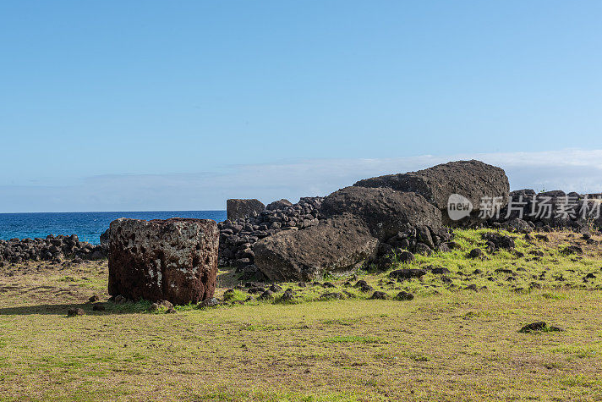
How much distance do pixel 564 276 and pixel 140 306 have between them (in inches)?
451

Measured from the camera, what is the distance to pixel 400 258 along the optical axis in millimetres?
18522

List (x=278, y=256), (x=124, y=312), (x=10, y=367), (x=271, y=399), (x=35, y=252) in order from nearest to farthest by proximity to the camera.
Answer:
(x=271, y=399) < (x=10, y=367) < (x=124, y=312) < (x=278, y=256) < (x=35, y=252)

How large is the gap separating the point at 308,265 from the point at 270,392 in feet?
32.7

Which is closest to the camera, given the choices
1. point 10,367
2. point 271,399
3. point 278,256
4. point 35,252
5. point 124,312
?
point 271,399

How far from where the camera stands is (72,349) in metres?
9.55

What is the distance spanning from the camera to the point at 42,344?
988 cm

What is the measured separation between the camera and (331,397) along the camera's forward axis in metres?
6.87

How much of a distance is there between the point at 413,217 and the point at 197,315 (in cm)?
931

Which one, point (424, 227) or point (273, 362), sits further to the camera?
point (424, 227)

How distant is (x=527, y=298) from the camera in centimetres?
1437

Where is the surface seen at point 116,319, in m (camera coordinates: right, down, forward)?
(-3.76, 2.41, 12.31)

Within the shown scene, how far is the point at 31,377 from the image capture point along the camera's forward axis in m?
7.95

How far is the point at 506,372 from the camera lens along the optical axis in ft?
26.0

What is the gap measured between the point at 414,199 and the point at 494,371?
1270 centimetres

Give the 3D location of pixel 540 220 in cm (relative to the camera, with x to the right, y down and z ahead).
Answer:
(1004, 82, 2550)

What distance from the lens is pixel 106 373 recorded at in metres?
8.07

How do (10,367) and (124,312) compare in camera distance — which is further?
(124,312)

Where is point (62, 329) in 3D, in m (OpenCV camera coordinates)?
(-4.42, 2.39, 11.22)

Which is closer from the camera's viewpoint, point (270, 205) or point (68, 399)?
point (68, 399)

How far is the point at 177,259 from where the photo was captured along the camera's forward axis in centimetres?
1351

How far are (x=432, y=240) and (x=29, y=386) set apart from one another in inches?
566

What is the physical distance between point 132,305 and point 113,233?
1.77 m
